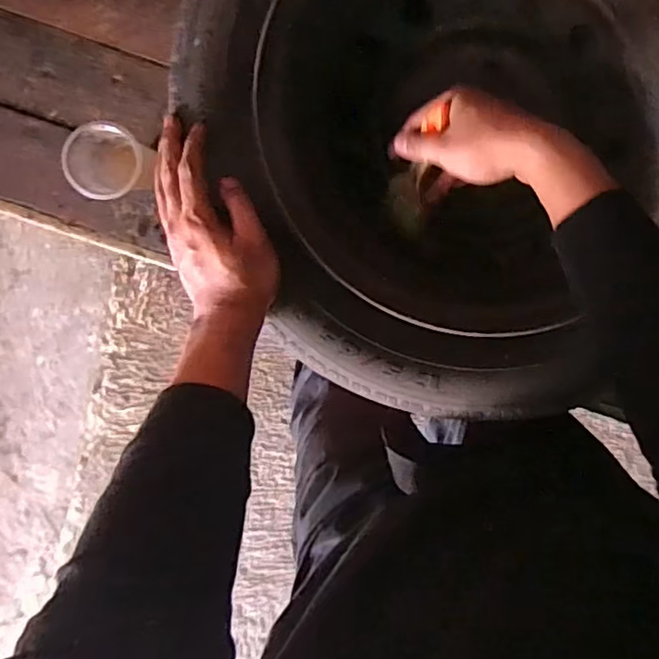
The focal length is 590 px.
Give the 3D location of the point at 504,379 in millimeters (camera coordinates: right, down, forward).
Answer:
(153, 42, 489)

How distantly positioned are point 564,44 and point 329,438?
1.616 ft

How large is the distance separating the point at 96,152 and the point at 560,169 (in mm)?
478

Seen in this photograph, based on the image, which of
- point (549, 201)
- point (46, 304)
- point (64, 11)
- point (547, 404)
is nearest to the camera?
point (549, 201)

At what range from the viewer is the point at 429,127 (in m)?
0.440

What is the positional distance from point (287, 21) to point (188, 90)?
0.323 ft

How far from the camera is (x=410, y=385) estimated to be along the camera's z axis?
0.500 m

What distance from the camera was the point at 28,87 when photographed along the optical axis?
0.700 m

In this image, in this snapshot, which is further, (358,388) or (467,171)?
(358,388)

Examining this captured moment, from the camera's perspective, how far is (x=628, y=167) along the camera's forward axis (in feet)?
1.646

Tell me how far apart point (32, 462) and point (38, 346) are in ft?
0.905

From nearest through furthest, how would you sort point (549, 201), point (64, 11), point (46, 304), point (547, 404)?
point (549, 201), point (547, 404), point (64, 11), point (46, 304)

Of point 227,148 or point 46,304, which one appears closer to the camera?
point 227,148

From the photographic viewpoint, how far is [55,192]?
719 millimetres

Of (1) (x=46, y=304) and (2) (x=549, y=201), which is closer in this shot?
(2) (x=549, y=201)

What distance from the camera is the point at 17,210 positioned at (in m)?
0.725

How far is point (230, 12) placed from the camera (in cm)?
48.0

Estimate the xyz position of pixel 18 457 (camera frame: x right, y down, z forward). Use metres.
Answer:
(-0.682, 0.281, 1.615)

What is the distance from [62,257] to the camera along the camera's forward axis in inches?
59.83

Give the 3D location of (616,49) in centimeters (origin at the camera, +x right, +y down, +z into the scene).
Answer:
(27.3, -26.8, 49.2)

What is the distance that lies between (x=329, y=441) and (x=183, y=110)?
372 mm

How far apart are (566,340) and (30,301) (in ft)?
4.619

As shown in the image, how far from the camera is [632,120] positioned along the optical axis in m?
0.496
